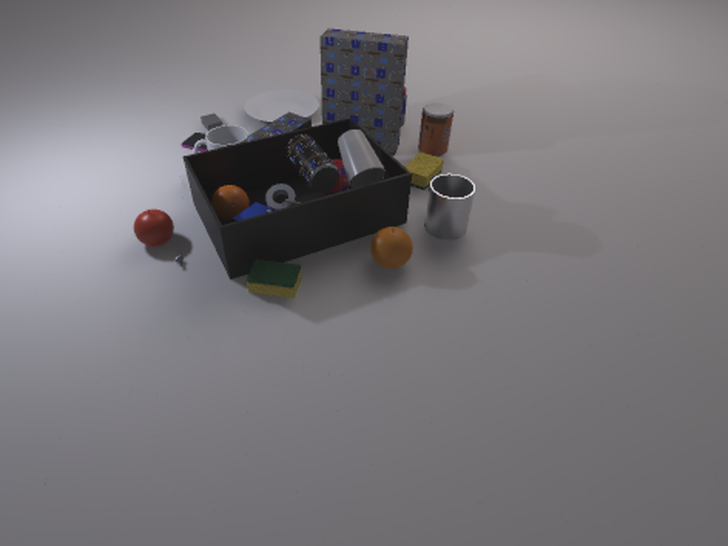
Need depth of the mug at (449, 212) from the camera.
0.974 metres

Need depth of the can at (312, 164) from the camera.
0.953 metres

Need depth of the box at (364, 82) from the camera.
1.146 metres

Need depth of the surface at (230, 306) from the camera.
0.871 metres

Need depth of the surface at (437, 182) from the camera.
1.016 metres

